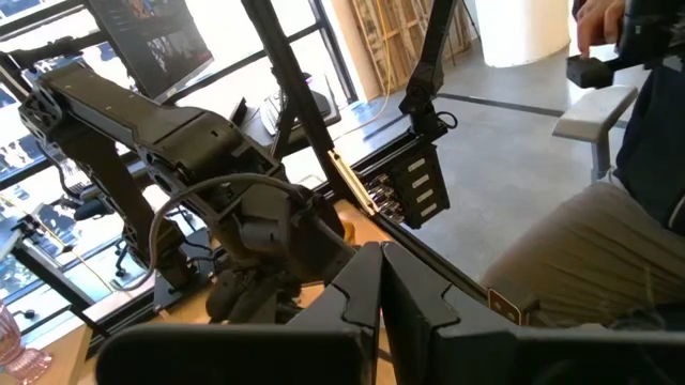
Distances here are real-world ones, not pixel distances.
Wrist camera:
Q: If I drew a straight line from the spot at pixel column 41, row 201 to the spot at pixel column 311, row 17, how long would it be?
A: about 2821mm
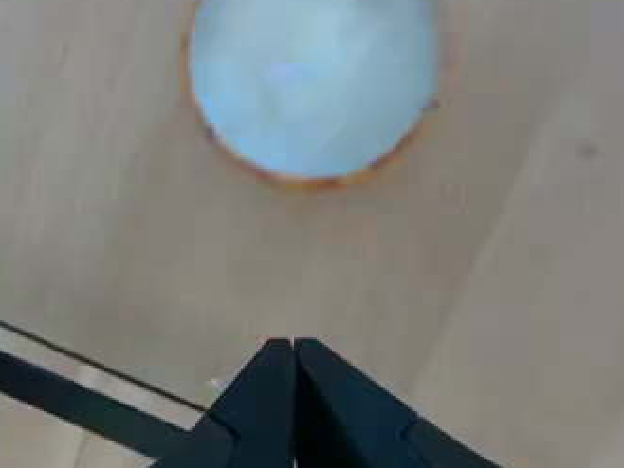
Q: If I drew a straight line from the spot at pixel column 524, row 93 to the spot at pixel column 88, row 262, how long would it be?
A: about 234mm
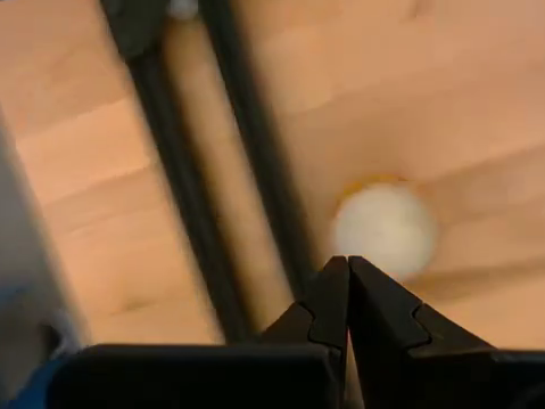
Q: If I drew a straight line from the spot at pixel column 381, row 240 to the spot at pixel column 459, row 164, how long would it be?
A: about 67mm
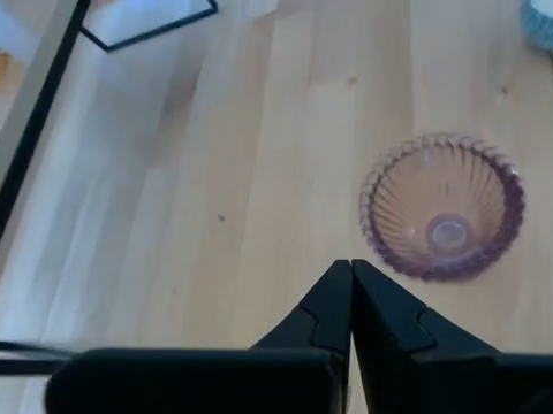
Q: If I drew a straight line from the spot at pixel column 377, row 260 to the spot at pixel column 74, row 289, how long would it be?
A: about 318mm
